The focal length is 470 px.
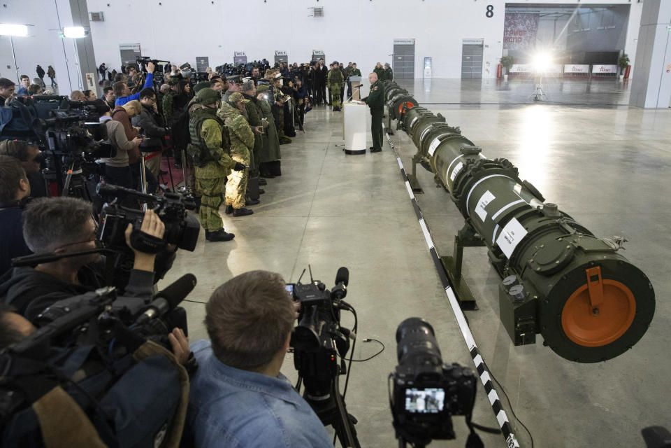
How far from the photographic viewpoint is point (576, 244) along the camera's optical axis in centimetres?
263

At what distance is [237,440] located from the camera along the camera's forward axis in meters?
1.22

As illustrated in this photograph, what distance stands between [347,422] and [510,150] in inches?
359

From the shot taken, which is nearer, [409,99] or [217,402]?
[217,402]

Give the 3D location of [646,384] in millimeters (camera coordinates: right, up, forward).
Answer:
(2083, -1073, 3162)

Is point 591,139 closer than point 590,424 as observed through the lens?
No

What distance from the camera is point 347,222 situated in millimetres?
6156

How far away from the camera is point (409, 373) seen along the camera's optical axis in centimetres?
116

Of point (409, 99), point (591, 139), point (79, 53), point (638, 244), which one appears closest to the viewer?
point (638, 244)

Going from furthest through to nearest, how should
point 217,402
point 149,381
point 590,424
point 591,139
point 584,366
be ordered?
1. point 591,139
2. point 584,366
3. point 590,424
4. point 217,402
5. point 149,381

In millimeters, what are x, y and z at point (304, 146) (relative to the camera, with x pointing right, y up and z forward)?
(-726, 1803, 11031)

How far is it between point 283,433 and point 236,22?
29.1 m

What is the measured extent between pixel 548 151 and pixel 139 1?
2532 cm

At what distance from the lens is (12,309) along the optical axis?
51.1 inches

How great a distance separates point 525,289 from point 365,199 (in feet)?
14.6

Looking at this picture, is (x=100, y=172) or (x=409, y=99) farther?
(x=409, y=99)

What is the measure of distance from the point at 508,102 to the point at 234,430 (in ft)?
61.8

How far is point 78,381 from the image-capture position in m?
1.02

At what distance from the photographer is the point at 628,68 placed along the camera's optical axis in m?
30.2

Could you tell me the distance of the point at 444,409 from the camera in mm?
1175

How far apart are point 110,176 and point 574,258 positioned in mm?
4824

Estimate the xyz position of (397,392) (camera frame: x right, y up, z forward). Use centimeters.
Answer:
(15, -41, 115)

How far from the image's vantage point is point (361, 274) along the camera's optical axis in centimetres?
473
